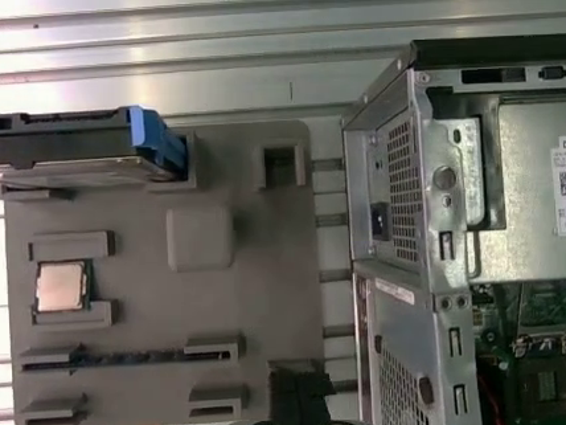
From this photo, how wide is the processor chip? No need to be exact.
Approximately 3 cm

Ranking the processor chip and the disk by distance from the camera, which comes out farther?
The processor chip

